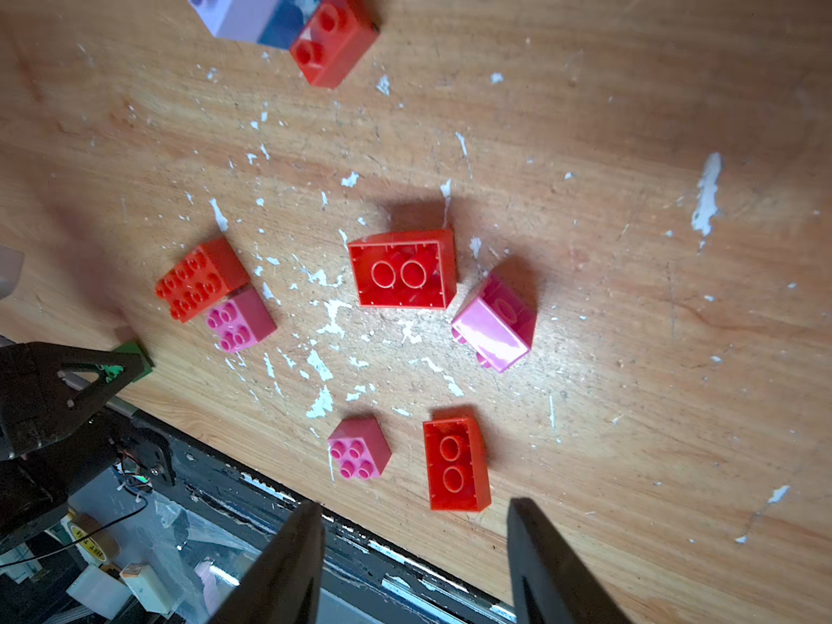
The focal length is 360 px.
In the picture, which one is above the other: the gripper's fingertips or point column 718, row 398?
point column 718, row 398
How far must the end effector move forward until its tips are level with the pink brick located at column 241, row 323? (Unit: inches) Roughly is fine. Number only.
6
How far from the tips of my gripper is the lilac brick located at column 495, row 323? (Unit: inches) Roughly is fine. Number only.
3
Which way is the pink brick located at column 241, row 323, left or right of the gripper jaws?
left
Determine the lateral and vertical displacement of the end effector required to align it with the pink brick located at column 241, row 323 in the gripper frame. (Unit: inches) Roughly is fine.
5 left and 1 down
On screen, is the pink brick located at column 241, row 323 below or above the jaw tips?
above
